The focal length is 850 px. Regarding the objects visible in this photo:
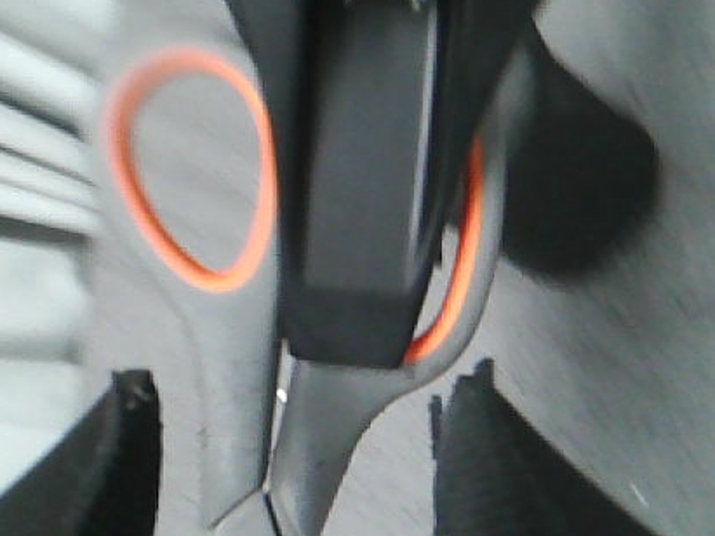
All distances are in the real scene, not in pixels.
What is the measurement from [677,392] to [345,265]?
22.6cm

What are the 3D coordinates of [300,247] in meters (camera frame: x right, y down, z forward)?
(-0.010, -0.004, 0.155)

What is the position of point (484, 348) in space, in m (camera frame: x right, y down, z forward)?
(0.058, 0.037, 0.403)

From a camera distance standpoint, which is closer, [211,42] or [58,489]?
[58,489]

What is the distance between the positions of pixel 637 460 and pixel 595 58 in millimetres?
178

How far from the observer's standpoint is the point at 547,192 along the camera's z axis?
37.6 cm

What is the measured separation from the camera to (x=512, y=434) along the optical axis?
0.323 ft

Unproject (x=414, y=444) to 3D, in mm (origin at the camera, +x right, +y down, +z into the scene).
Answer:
(26, 82, 415)

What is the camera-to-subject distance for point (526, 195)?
37.4 cm

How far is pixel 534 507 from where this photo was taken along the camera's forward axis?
0.08 metres

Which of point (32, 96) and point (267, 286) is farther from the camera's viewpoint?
point (32, 96)

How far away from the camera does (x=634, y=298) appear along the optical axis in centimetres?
36.0

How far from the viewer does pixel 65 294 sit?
0.67 m

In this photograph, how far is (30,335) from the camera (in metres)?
0.64

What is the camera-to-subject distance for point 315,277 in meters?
0.16

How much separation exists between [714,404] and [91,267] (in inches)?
19.14

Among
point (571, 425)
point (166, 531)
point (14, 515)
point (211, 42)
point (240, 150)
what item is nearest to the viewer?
point (14, 515)

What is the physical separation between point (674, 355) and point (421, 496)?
13.1cm

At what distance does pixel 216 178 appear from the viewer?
588mm

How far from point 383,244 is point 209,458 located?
0.06m

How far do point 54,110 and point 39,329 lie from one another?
7.25 inches

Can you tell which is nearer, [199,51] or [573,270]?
[199,51]

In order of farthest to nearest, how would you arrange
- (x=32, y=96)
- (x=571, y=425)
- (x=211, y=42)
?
(x=32, y=96) → (x=571, y=425) → (x=211, y=42)
